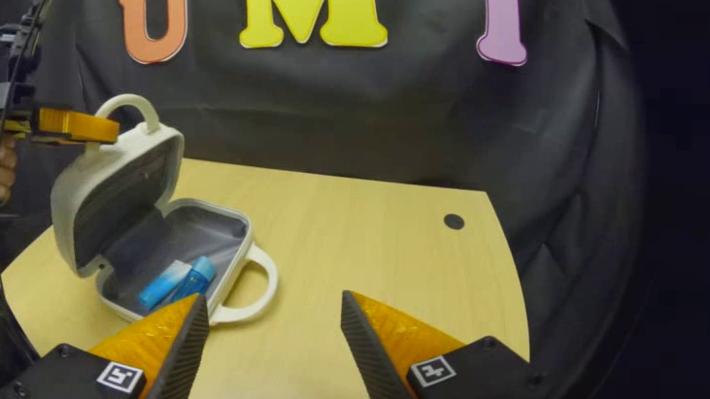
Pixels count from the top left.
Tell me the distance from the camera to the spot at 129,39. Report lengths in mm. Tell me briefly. Around 658 millimeters.
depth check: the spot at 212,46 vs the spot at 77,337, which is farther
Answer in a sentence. I'd go with the spot at 212,46.
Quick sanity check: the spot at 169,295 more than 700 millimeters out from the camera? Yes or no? No.
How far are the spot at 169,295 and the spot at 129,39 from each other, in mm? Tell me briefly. Straight line: 919 millimeters.
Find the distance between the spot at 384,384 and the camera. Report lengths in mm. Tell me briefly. Roughly 92 millimeters from the viewpoint.
